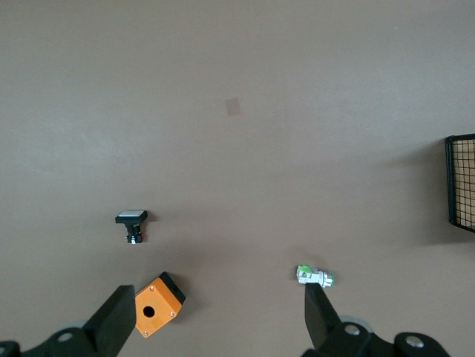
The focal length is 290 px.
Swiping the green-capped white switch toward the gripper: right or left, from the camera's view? Left.
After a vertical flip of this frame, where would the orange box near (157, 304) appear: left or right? Left.
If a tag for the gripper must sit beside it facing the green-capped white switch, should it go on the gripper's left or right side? Right.
